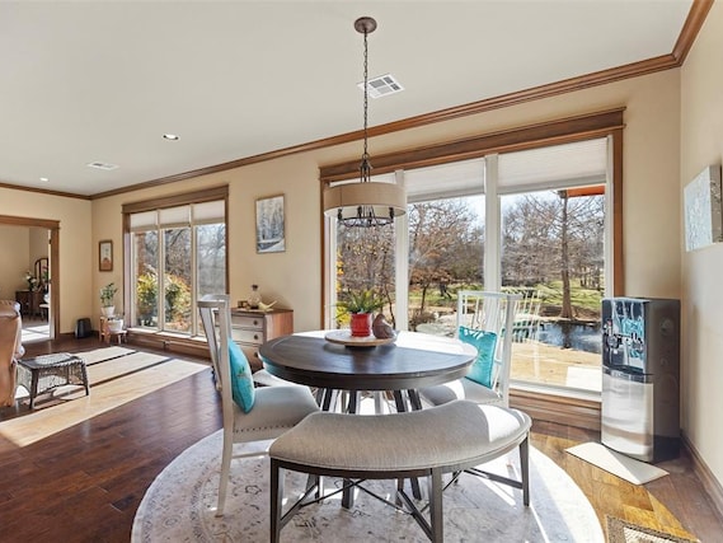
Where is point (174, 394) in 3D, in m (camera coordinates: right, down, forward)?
(-1.86, 1.23, 3.80)

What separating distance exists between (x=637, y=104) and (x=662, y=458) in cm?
241

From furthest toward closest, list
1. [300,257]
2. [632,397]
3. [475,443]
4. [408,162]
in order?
1. [300,257]
2. [408,162]
3. [632,397]
4. [475,443]

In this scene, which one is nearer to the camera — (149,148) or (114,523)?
(114,523)

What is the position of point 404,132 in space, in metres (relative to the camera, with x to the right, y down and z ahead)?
(0.42, -1.38, 3.91)

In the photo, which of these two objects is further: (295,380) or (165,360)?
(165,360)

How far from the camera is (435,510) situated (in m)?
1.47

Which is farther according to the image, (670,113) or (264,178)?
(264,178)

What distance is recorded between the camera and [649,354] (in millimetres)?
2546

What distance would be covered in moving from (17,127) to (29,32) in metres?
2.08

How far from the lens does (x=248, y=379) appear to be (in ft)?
6.53

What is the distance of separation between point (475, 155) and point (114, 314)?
6.53 meters

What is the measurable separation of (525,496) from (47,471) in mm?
2791

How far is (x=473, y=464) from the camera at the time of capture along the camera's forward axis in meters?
1.56

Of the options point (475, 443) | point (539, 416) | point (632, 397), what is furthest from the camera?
point (539, 416)

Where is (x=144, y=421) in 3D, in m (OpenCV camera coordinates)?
(-1.79, 1.23, 3.12)

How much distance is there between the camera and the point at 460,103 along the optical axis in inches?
137

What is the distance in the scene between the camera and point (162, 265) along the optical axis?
246 inches

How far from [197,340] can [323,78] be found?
13.6 feet

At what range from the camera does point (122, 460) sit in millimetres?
2467

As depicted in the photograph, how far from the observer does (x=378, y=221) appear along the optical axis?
264cm

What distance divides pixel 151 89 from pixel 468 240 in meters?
2.97

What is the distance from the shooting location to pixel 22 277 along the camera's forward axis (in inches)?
401
